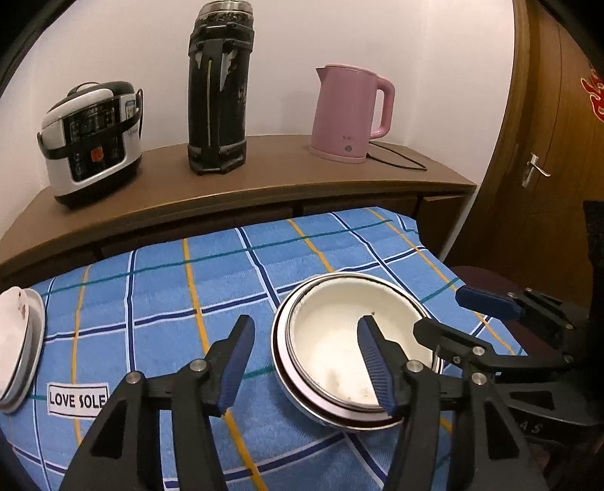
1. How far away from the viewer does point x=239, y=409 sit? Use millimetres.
150 mm
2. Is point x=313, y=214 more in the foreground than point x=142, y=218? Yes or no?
No
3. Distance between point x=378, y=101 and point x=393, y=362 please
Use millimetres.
940 mm
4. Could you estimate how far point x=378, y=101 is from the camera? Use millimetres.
707 mm
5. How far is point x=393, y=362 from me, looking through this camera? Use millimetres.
80 mm
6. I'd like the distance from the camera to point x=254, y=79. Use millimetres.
510 mm
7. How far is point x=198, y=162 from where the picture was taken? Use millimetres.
352 mm
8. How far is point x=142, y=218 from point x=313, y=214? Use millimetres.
286 mm
